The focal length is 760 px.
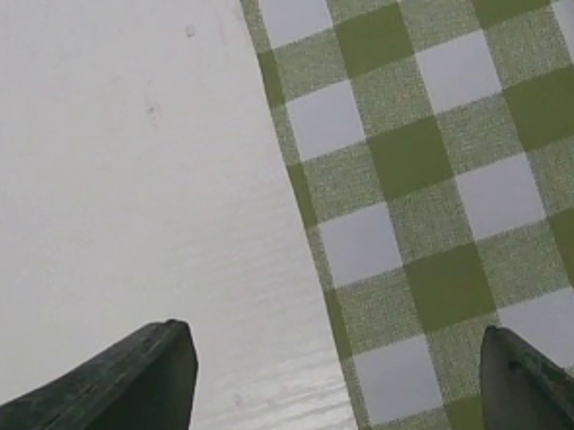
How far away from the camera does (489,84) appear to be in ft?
0.86

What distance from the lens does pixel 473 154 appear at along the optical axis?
0.26 m

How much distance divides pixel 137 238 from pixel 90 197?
0.089 feet

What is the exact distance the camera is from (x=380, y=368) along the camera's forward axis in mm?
248

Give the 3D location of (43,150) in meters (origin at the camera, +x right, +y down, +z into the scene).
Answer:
(-0.096, -0.025, 0.312)

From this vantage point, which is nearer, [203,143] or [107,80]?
[203,143]

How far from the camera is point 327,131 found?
0.906ft

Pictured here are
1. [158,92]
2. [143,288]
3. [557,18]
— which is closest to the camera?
[557,18]

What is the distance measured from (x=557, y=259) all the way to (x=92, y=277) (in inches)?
6.61

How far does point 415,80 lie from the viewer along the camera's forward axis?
0.888ft

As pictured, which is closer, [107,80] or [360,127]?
[360,127]

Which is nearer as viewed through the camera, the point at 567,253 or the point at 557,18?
the point at 567,253

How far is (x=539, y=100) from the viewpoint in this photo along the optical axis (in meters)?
0.26

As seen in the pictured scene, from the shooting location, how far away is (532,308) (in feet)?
0.78

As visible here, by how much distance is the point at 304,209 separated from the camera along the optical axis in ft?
0.89

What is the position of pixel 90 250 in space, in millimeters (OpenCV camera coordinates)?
(-73, 13, 294)

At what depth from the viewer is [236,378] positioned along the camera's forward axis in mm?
263

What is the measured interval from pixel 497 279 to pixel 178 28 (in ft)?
0.52

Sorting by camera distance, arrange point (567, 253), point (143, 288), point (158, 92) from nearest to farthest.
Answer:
point (567, 253)
point (143, 288)
point (158, 92)

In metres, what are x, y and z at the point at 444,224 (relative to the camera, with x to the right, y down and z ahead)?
(0.053, 0.003, 0.254)

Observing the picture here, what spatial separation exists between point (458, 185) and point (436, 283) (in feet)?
0.11

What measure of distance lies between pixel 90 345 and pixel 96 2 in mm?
140

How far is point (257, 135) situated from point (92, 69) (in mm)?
79
